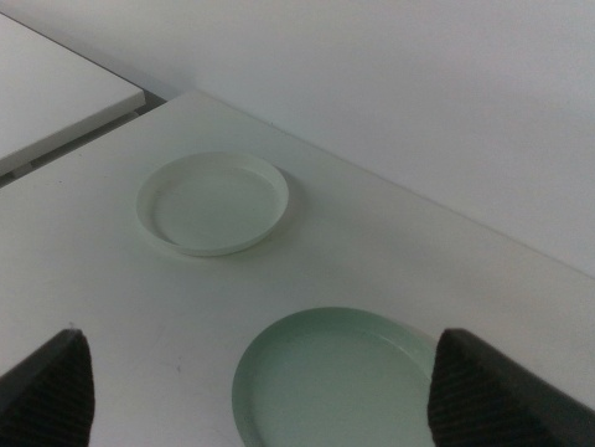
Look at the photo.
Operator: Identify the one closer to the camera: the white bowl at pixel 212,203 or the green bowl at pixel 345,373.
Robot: green bowl
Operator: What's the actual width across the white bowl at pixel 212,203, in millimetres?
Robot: 183
